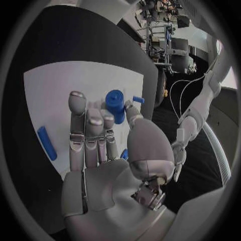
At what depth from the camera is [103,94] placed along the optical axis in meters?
0.149

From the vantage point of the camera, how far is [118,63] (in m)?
0.162

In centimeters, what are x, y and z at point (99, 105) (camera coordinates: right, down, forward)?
(-4.3, -2.7, 14.9)

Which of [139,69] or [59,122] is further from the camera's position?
[139,69]

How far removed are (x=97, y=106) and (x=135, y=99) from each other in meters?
0.150

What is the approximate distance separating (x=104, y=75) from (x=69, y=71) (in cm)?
7.6

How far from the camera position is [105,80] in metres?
0.144

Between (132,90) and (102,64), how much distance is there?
0.146m

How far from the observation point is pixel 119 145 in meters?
0.266

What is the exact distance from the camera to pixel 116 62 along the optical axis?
0.156 m

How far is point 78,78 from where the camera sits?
0.098 m

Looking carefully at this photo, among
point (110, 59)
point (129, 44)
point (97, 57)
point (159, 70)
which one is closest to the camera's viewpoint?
point (97, 57)

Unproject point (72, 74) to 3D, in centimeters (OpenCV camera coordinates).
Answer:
(-7.9, -6.3, 8.8)

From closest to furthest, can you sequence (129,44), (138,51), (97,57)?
(97,57) → (129,44) → (138,51)

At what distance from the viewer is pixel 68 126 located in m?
0.105

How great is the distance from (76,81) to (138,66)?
0.814 feet

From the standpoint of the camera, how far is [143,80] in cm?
31.1

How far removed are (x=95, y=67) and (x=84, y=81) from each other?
1.37 inches

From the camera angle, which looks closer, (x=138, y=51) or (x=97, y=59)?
(x=97, y=59)

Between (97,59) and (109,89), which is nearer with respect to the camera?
(97,59)

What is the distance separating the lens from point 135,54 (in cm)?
20.7

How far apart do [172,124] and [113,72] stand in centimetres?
229.2

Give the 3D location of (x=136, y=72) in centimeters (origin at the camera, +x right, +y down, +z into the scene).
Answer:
(7.4, -15.9, 24.4)
